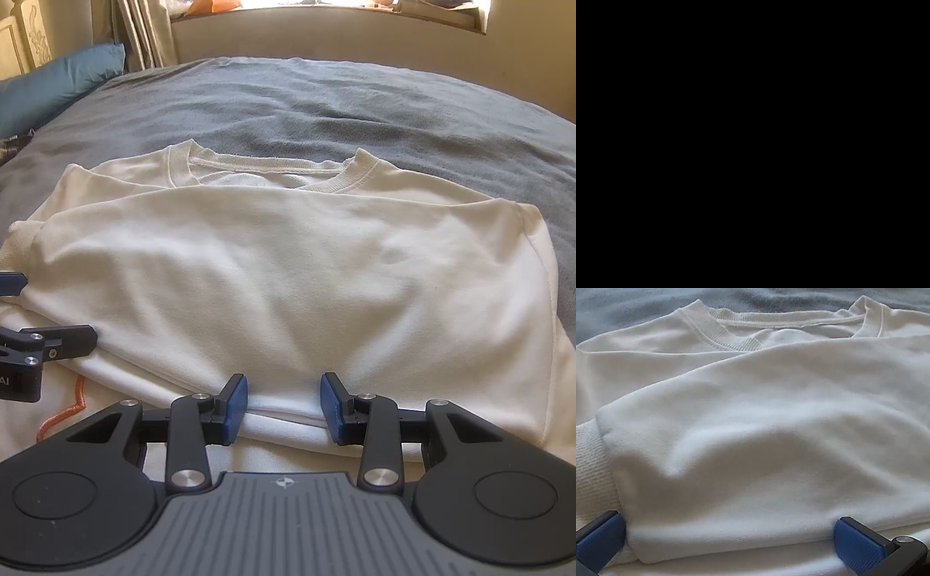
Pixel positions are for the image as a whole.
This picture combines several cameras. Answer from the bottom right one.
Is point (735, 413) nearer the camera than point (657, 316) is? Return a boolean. true
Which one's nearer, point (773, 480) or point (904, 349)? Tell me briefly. The closer one is point (773, 480).
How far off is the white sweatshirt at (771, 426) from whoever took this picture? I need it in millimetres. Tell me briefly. Roughly 177 millimetres from the viewpoint.
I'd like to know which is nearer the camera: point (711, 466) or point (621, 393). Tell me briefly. Point (711, 466) is nearer.
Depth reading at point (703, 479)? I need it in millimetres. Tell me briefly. That's 155 millimetres.
